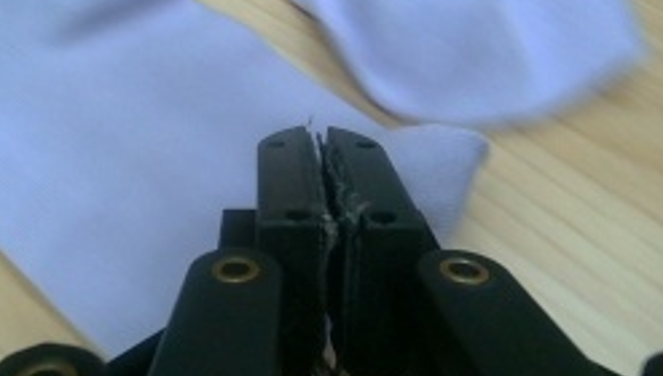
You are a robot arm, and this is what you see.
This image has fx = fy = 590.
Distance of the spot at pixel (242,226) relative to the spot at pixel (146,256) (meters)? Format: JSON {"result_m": 0.054}
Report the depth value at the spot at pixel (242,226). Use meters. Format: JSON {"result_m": 0.085}
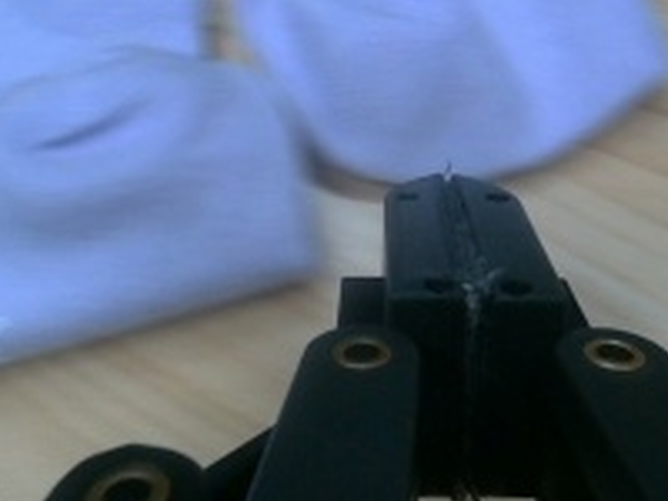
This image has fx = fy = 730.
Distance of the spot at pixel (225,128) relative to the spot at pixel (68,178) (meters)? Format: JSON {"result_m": 0.035}
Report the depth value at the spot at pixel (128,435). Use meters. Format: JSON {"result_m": 0.137}
